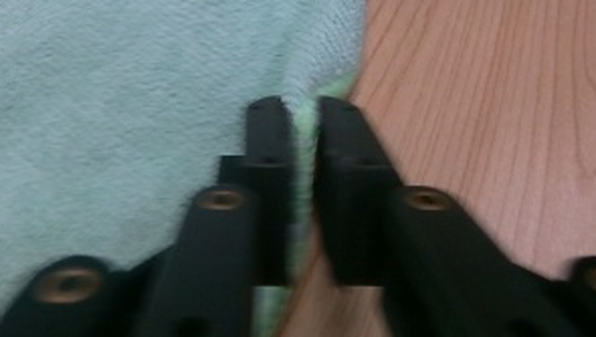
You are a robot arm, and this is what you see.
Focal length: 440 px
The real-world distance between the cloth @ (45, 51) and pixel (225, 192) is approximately 6.4 cm.
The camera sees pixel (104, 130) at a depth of 9.7 cm.
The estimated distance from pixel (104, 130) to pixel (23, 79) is 2.4 cm.
